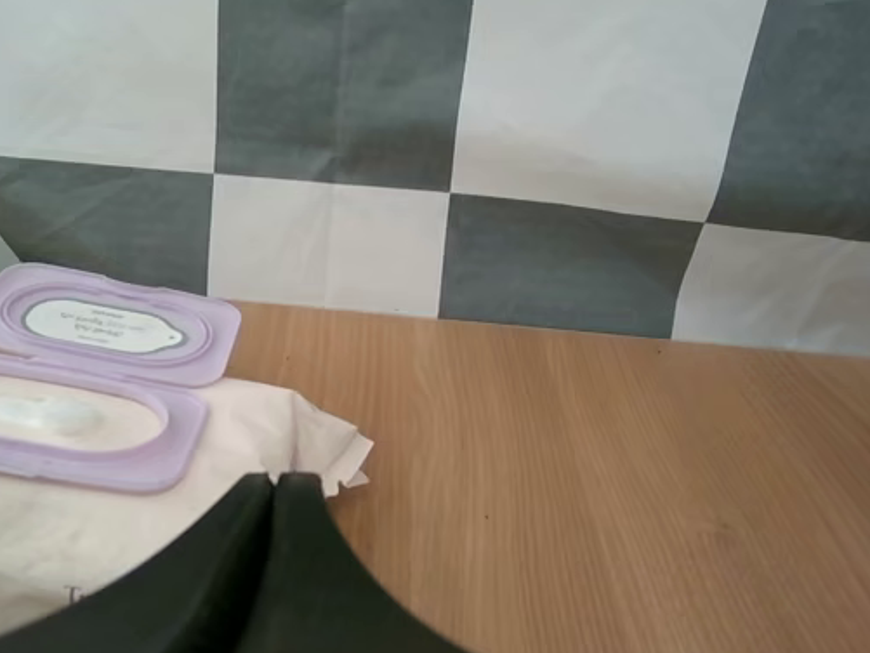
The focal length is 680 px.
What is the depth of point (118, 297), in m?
0.314
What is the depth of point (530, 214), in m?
0.431
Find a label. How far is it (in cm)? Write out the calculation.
Position in the image: (72, 320)
Edges: (28, 312), (181, 342)
Size in the image = √((181 - 28)² + (342 - 312)²) = 156 px
Physical size ≈ 6.6 cm
Depth = focal length × physical size / size in the image = 680 × 6.6 / 156 = 28.8 cm
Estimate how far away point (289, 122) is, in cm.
43.4
